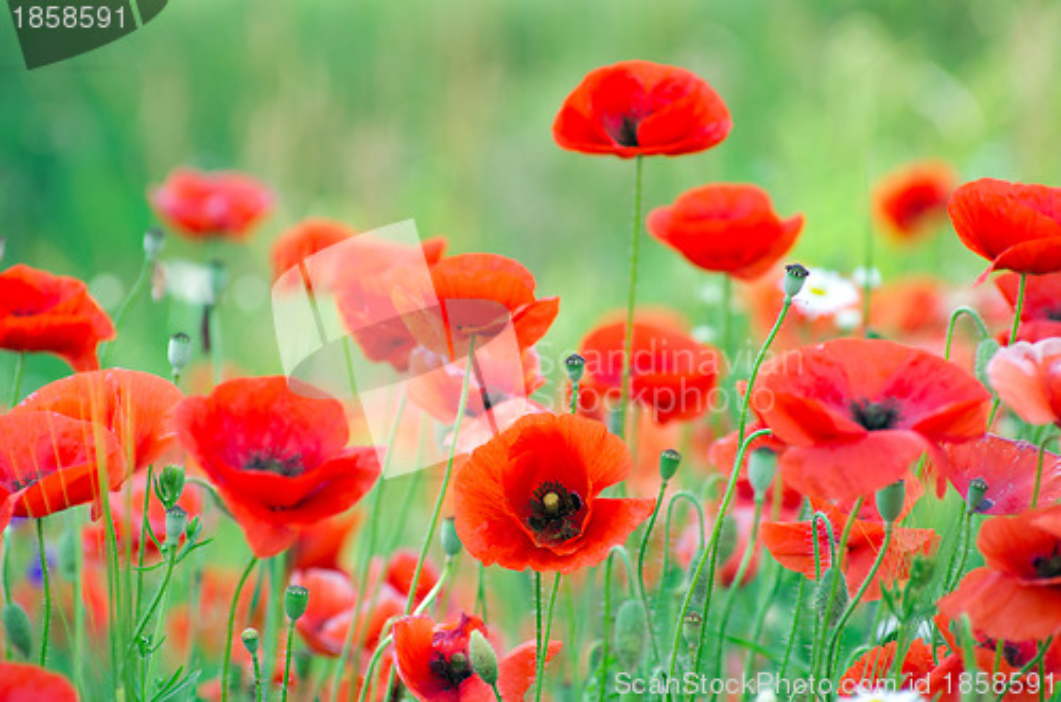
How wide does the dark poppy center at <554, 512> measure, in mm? 21 mm
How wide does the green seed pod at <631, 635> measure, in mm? 10 mm
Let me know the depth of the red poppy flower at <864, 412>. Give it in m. 0.59 m
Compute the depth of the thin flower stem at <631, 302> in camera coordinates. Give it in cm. 72 cm
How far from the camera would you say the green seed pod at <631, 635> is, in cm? 63 cm
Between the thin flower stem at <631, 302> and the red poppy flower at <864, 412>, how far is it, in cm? 15 cm
